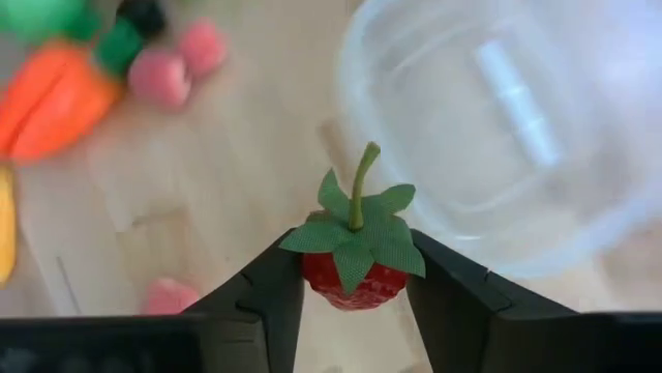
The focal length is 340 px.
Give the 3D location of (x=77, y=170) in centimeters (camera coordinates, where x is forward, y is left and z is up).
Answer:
(19.6, 14.8, 0.9)

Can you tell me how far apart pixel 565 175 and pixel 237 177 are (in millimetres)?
209

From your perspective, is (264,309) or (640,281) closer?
(264,309)

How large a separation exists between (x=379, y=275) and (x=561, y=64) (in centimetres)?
22.6

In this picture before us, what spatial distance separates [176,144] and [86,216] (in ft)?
0.21

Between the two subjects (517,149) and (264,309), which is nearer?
(264,309)

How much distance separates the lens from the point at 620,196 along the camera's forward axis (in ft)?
0.72

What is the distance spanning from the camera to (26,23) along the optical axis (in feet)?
0.53

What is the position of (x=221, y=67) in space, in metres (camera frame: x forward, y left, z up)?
(0.210, 0.067, 0.073)

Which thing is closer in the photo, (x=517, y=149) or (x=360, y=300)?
(x=360, y=300)

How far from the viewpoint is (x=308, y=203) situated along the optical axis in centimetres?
20.5

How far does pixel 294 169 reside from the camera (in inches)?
8.13

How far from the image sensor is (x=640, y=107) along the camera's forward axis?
0.23 m

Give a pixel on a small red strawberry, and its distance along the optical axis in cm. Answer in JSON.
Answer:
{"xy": [355, 271], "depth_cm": 8.2}

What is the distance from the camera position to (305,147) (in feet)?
0.68

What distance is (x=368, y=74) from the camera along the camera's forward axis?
21.6cm

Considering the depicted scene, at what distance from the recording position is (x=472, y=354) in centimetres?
6.6

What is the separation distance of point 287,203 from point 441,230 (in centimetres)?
9.6
